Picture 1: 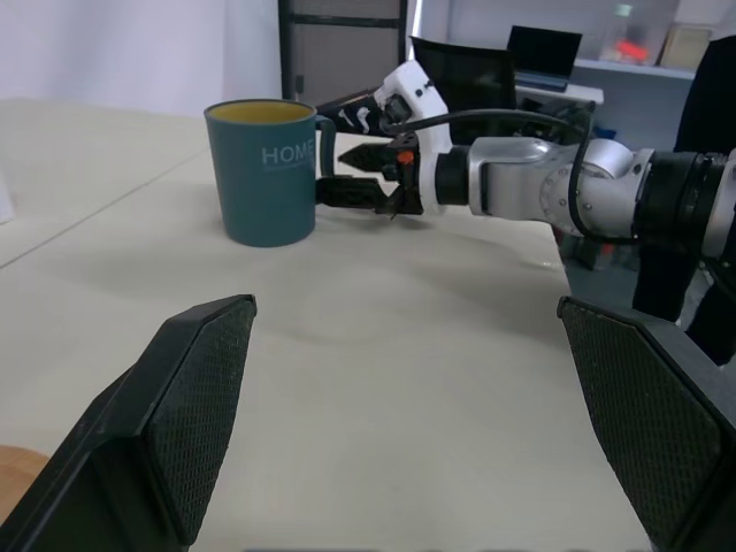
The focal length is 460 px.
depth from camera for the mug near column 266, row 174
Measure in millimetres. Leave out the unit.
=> 332
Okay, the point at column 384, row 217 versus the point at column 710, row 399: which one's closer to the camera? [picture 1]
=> point at column 710, row 399
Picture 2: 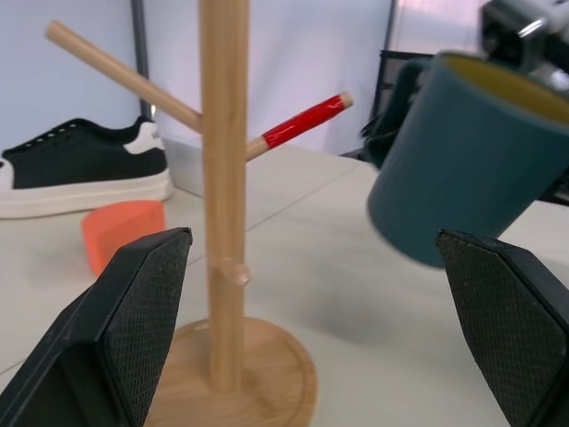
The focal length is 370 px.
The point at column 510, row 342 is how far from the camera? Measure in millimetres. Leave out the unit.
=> 71
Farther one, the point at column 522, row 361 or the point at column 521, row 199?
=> point at column 521, row 199
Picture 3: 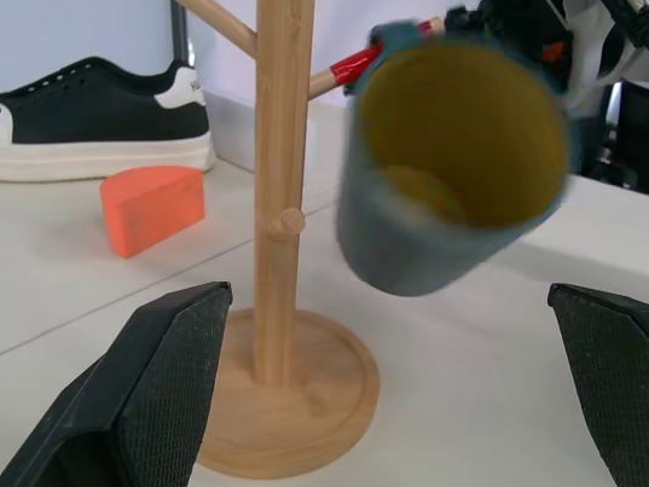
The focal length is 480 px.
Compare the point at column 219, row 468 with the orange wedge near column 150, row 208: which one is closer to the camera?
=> point at column 219, row 468
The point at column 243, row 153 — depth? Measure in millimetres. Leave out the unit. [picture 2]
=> 176
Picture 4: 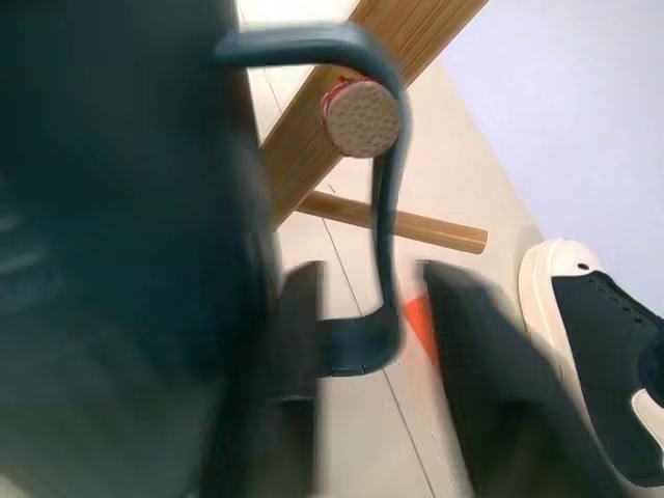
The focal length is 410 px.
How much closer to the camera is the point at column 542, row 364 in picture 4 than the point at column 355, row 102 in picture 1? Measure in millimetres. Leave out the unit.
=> 316
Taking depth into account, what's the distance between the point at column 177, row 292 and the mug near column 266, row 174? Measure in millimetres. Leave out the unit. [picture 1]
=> 105
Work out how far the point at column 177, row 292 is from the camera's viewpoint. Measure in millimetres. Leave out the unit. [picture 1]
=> 303
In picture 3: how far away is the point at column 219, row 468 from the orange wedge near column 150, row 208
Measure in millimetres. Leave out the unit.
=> 237
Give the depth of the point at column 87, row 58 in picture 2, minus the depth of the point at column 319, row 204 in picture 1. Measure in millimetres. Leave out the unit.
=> -273
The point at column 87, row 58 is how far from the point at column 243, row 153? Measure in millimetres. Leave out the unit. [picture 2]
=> 77
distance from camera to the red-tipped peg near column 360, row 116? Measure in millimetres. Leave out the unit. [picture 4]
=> 65
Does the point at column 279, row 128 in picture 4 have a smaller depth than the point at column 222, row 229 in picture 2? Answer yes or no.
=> yes
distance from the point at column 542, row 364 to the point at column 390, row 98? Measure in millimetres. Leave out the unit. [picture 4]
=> 48
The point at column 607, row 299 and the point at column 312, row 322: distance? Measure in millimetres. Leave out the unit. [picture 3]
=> 243
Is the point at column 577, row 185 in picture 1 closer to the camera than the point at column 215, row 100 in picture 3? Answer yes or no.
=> yes
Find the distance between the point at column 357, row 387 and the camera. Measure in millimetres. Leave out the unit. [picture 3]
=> 270
